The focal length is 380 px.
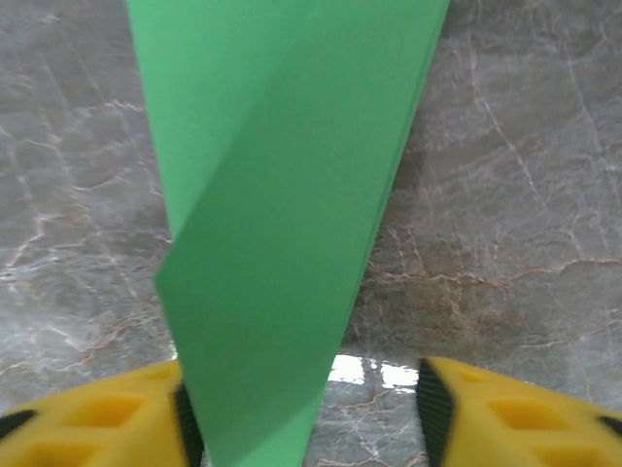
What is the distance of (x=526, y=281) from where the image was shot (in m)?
0.096

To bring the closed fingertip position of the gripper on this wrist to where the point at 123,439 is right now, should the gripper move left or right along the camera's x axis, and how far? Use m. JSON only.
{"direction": "left", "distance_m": 0.029}

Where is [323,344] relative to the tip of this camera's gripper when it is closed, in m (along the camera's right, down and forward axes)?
(0.002, -0.005, 0.008)

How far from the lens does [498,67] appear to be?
87 millimetres

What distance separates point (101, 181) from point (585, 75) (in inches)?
4.89

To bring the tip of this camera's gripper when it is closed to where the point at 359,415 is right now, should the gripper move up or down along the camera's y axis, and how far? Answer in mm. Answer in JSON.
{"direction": "down", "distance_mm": 19}

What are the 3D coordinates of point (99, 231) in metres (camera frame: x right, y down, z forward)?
(-0.062, 0.000, 0.108)

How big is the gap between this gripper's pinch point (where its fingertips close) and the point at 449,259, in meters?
0.044

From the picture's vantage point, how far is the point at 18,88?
0.336 ft

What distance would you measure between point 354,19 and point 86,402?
0.297ft

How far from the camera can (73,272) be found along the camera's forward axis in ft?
0.367

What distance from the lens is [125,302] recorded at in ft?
0.366

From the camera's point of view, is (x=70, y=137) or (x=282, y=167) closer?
(x=282, y=167)

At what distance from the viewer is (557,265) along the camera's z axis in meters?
0.094

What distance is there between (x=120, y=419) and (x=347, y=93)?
0.080m

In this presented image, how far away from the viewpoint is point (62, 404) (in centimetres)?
6.7

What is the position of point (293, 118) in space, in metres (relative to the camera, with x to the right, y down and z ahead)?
(-0.005, -0.024, 0.082)

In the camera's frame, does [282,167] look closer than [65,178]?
Yes

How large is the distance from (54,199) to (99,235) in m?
0.016

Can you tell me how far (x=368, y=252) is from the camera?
100 millimetres

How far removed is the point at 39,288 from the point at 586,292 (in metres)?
0.154

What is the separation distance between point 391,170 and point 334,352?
5.2 cm

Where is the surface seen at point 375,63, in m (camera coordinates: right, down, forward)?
(0.013, -0.035, 0.079)

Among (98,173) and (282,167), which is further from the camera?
(98,173)

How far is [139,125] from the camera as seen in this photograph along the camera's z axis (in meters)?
0.100
